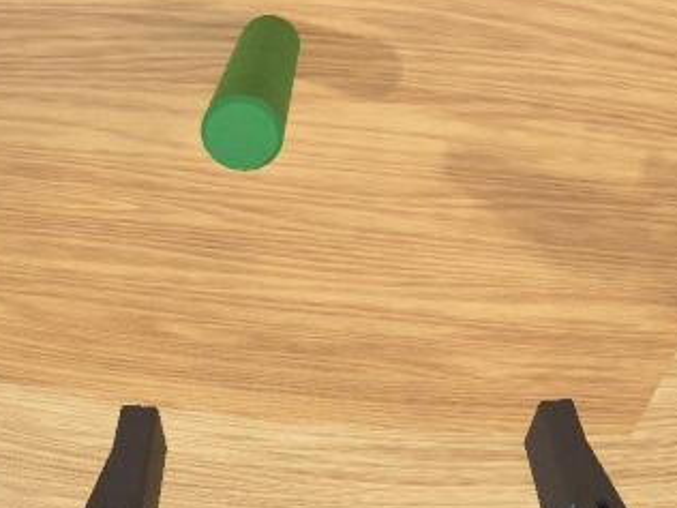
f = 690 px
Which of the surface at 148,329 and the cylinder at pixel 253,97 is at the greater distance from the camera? The surface at 148,329
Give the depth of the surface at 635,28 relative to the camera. Approximately 221 millimetres
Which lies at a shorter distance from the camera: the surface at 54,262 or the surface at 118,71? The surface at 118,71
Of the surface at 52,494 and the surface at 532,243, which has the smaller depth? The surface at 532,243
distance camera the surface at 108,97 Approximately 237 millimetres
